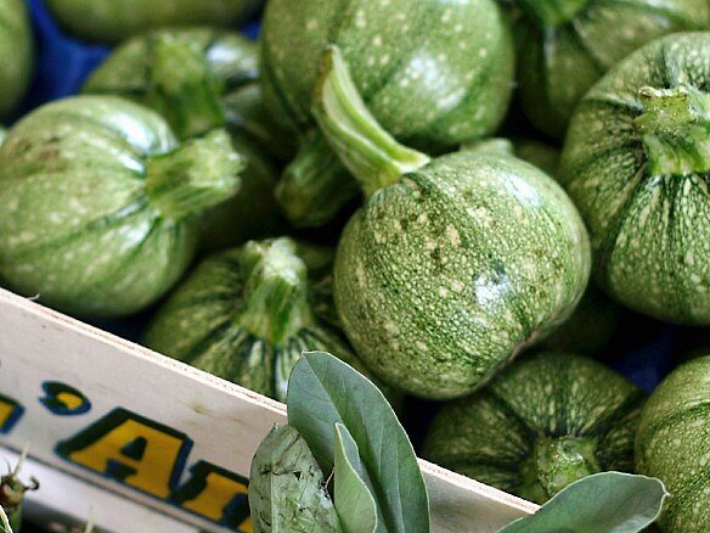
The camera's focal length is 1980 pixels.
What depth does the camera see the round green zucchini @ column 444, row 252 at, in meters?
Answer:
About 0.548 meters
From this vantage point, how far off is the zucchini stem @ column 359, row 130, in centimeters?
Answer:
About 57.6 centimeters
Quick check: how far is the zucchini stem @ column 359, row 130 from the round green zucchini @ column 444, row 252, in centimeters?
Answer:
About 5.2 centimeters
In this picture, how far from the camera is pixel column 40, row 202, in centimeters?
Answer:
About 58.7 centimeters
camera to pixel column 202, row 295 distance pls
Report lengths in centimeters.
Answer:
About 60.7 centimeters
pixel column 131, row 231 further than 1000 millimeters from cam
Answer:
No
